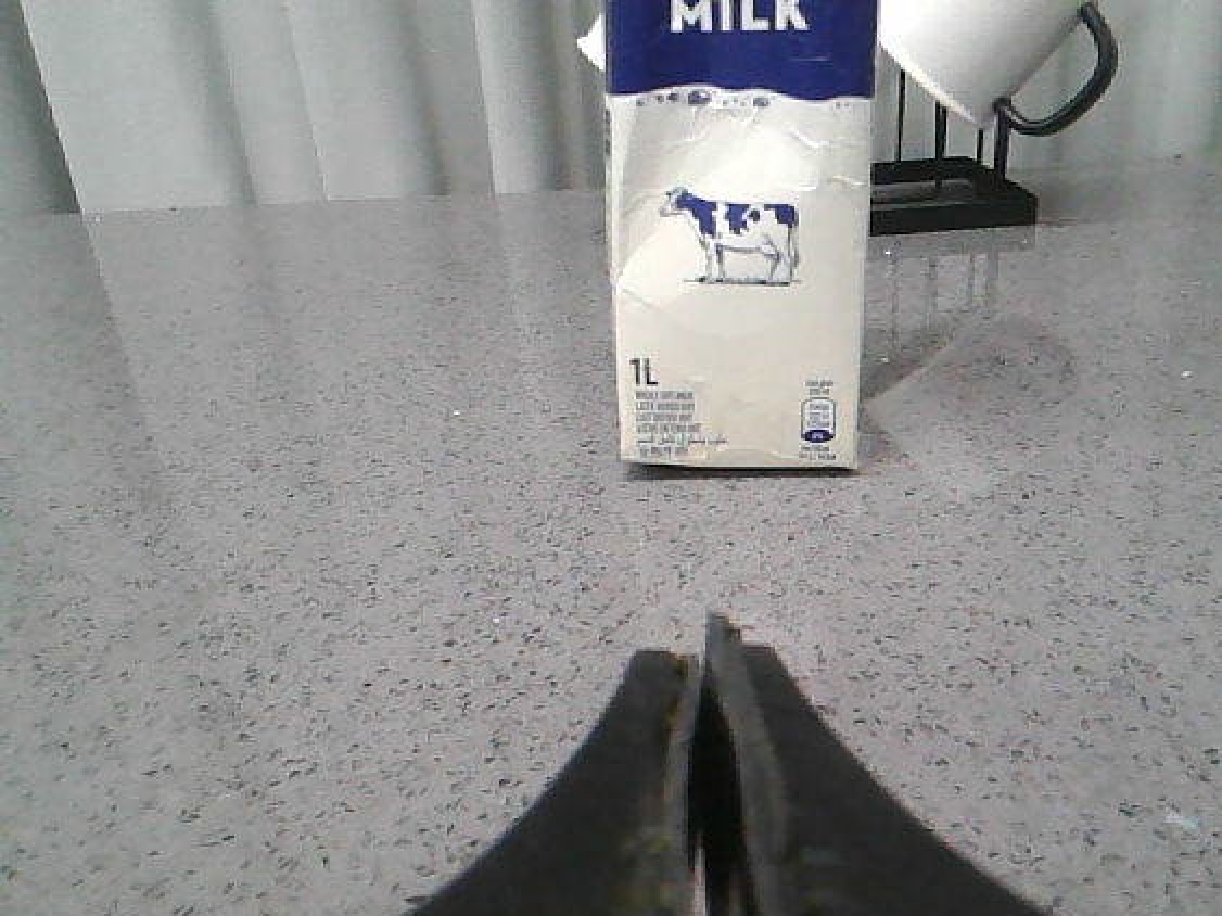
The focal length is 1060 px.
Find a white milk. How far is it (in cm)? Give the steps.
Location: (739, 302)
Edges: (608, 235), (869, 235)
Size in the image = 869 - 608 = 261 px
Real size ~ 7.4 cm
Distance = focal length * real size / size in the image = 1060 * 7.4 / 261 = 30.1 cm
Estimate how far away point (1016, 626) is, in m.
0.26
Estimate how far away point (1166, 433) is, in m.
0.35
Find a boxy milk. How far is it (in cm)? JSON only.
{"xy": [743, 237], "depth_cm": 29.9}
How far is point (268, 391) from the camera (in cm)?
42.5
